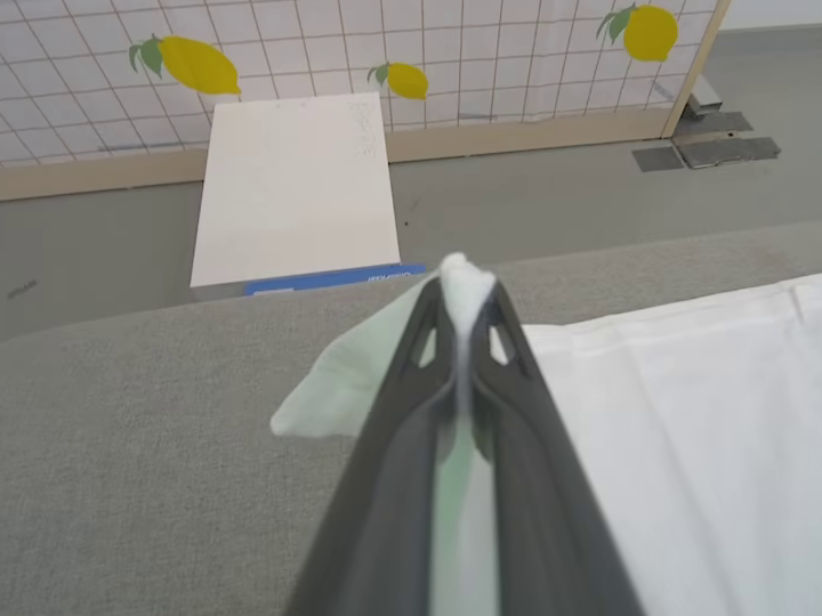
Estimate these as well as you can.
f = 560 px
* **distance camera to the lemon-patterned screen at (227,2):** 0.637m
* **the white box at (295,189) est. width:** 0.224m
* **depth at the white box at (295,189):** 0.673m
